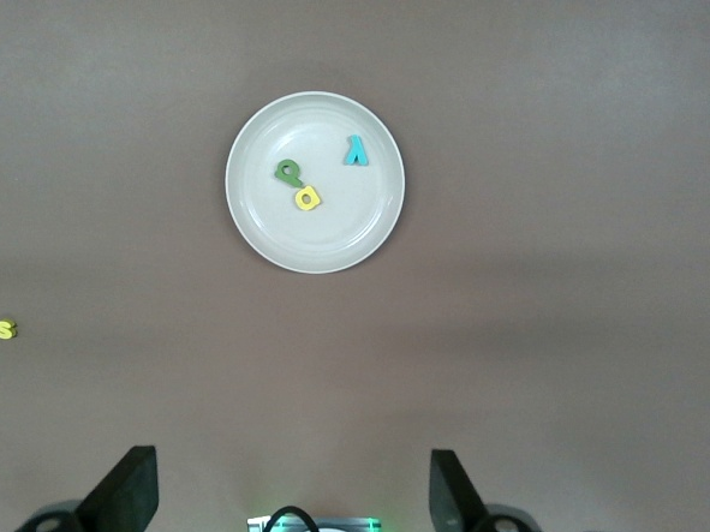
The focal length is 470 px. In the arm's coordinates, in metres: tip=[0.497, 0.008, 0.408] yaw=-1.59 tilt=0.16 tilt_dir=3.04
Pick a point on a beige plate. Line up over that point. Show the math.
Beige plate: pixel (326, 239)
Where the gripper would land: (320, 247)
Error right in the picture ≈ 0.007 m
Error up in the picture ≈ 0.009 m
Picture right, in the arm's axes = (cos(yaw), sin(yaw)) = (cos(-1.59), sin(-1.59)) = (-0.019, -1.000)
Picture up, in the arm's axes = (-sin(yaw), cos(yaw)) = (1.000, -0.019)
Move = error right · picture right + error up · picture up = 0.007 · (-0.019, -1.000) + 0.009 · (1.000, -0.019) = (0.009, -0.007) m
New position = tip + move = (0.497, 0.008) + (0.009, -0.007) = (0.506, 0.001) m
Distance to move = √(0.009² + (-0.007)²) = 0.011 m
Lined up already (within 0.02 m)? 0.011 < 0.02, so yes
